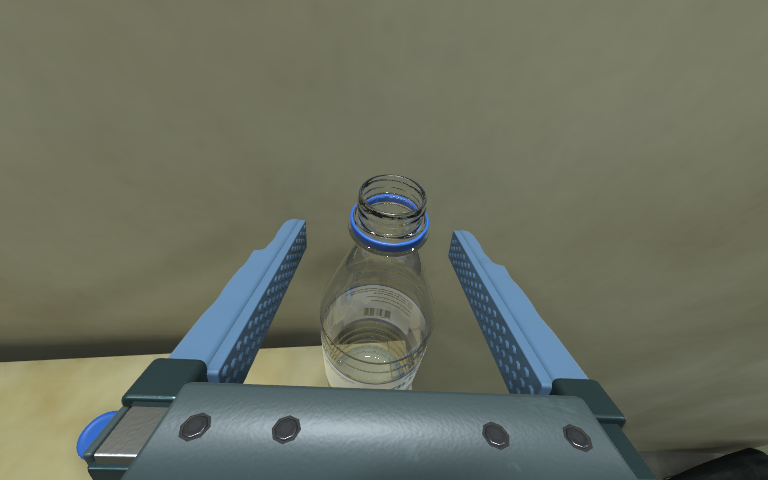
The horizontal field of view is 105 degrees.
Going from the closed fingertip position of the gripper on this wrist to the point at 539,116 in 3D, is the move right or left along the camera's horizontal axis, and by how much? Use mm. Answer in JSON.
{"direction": "right", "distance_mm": 84}

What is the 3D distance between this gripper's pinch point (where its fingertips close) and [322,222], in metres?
0.047

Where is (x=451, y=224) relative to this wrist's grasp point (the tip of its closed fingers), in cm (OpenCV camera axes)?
(5.0, -1.0, 3.9)

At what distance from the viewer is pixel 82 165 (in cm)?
15.2

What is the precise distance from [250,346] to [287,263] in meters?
0.044

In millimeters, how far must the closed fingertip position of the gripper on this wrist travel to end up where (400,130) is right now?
59

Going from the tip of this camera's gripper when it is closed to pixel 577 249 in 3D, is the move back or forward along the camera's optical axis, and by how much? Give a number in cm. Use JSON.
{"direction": "forward", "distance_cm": 7.3}

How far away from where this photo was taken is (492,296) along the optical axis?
0.111m

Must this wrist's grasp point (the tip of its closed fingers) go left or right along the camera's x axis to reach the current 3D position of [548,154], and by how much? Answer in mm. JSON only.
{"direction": "right", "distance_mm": 98}

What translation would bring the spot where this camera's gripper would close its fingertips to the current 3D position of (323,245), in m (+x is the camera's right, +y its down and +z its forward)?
(-0.040, 0.005, 0.042)

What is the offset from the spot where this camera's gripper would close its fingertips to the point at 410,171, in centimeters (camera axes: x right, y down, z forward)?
(1.8, -3.9, 0.5)

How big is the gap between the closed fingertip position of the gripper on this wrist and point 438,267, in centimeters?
8.9

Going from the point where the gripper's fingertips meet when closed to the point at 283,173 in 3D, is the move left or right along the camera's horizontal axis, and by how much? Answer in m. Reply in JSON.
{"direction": "left", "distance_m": 0.054}

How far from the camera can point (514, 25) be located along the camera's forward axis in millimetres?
126

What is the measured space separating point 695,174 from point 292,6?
0.257 metres

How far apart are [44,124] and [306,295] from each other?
0.177 metres

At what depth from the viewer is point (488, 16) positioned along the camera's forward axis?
0.123 meters

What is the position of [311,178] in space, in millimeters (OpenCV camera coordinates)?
(-41, -35, 170)

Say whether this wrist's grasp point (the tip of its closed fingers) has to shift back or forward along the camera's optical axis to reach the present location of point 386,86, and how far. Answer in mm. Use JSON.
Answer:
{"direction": "back", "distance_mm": 30}

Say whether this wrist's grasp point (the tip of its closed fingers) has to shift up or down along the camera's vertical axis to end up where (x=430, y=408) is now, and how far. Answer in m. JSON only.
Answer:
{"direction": "down", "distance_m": 0.033}
